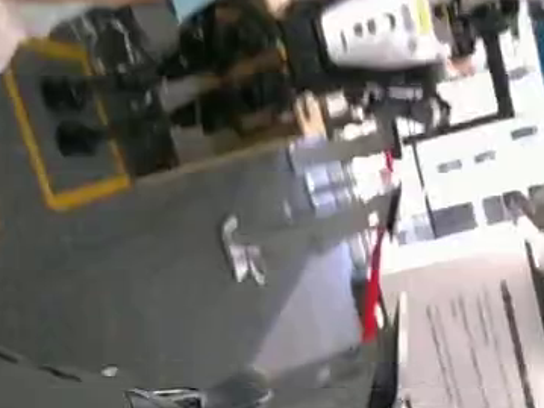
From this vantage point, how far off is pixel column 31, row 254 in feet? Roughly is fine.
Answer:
7 ft
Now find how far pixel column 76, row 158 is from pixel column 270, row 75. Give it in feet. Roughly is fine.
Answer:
3 ft
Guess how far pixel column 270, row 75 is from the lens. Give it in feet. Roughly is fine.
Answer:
8 ft
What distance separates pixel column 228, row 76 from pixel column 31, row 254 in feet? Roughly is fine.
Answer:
3 ft
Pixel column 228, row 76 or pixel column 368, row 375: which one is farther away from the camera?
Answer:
pixel column 228, row 76
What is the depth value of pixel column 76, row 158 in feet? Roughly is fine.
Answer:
8 ft
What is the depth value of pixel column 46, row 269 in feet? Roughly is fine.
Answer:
7 ft
